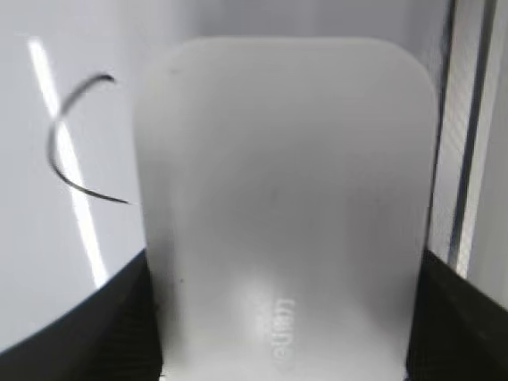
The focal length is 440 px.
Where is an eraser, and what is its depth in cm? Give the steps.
Location: (286, 202)
Opposite edges: (145, 222), (424, 222)
Apparent size = 424 - 145 = 279 px
True size ≈ 6.1 cm
Distance from the camera = focal length · true size / apparent size = 440 · 6.1 / 279 = 9.6 cm
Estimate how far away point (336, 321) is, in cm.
10.3
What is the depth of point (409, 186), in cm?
9.4
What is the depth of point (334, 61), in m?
0.085
